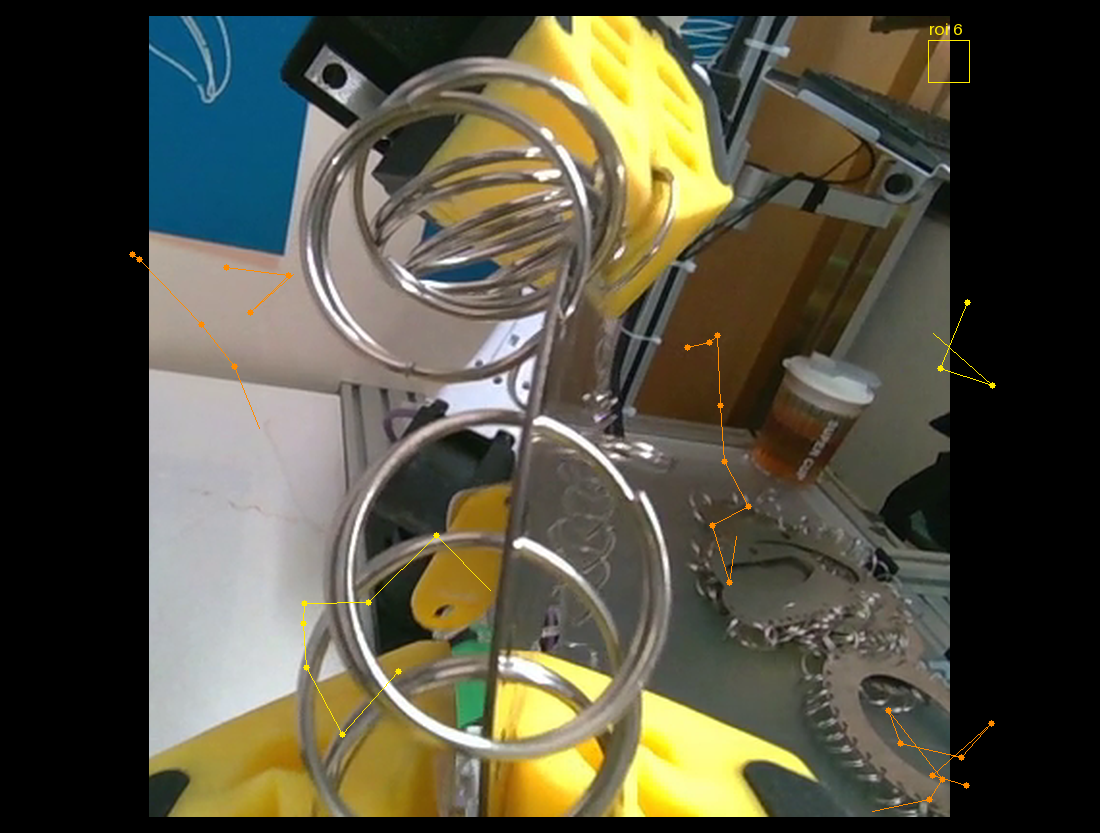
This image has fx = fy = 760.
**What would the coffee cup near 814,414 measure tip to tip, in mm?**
My estimate is 134 mm.

